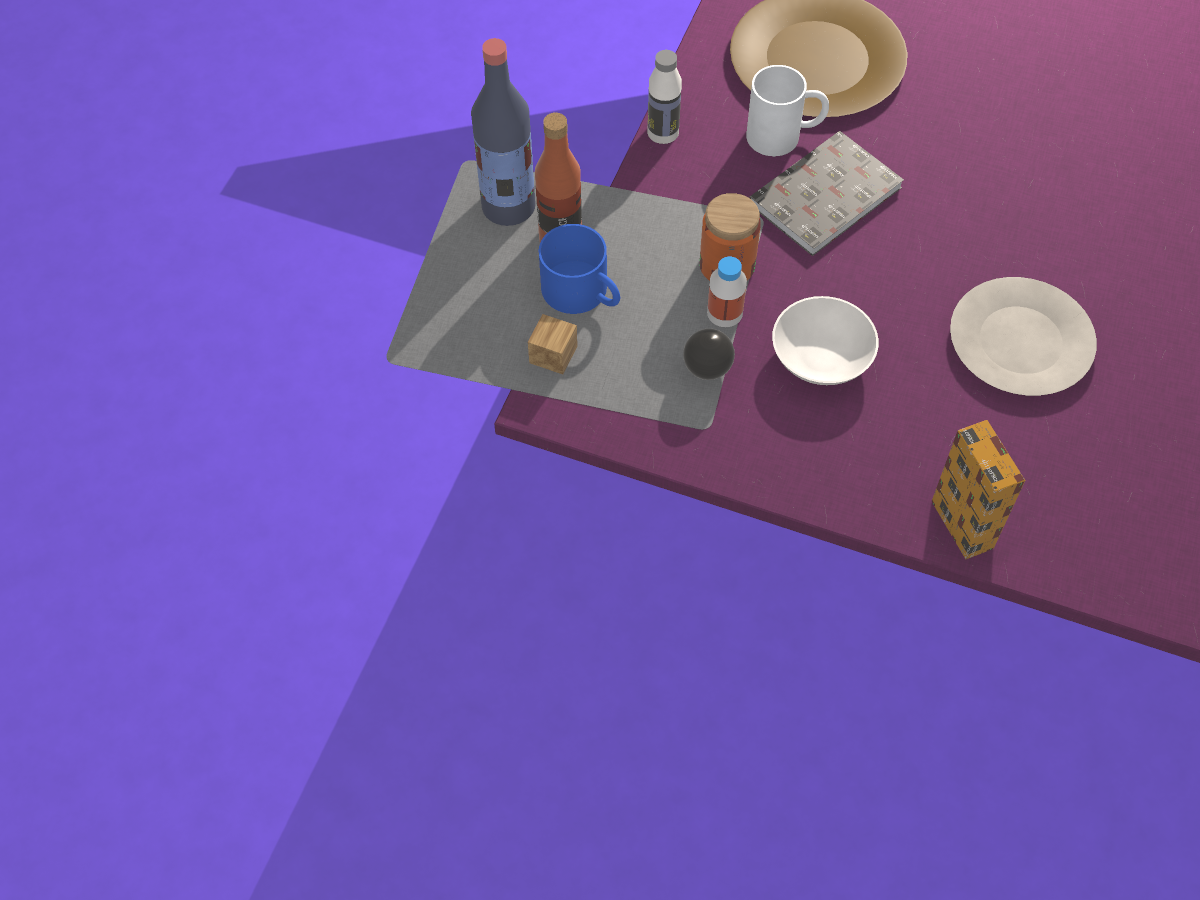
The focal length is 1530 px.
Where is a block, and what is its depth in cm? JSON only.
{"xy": [552, 344], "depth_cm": 197.6}
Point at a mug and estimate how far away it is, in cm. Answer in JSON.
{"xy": [575, 269], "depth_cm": 209.4}
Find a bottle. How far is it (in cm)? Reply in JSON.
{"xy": [557, 179], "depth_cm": 198.6}
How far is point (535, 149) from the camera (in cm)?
337.1
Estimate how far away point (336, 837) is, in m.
2.587
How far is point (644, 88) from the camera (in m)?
3.462
